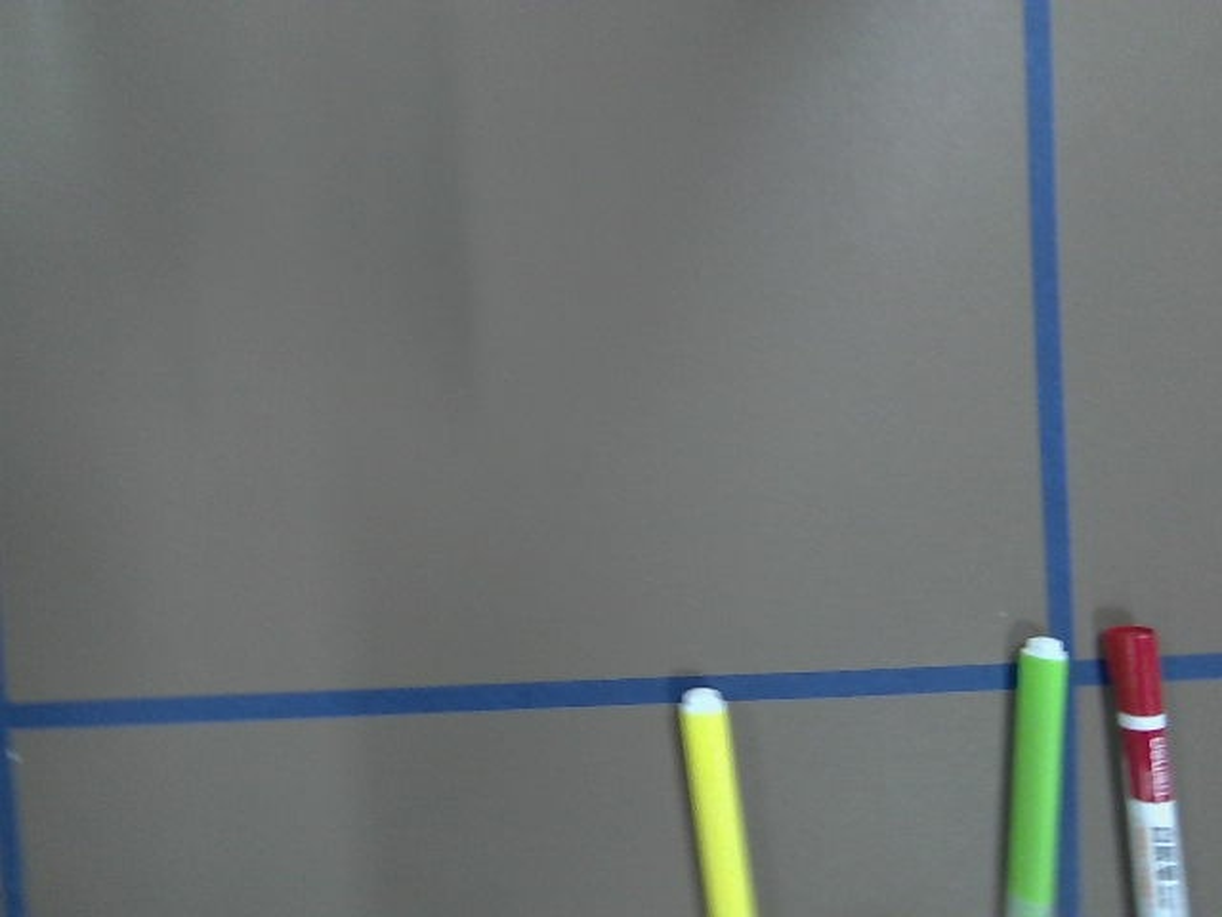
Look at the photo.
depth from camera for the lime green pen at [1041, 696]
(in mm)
325 mm from the camera.
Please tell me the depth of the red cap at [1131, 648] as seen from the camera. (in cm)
It's roughly 32.5 cm from the lens.
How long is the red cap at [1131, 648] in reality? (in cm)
It comes to about 3.3 cm.
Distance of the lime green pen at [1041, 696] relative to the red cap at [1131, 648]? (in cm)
~3.7 cm
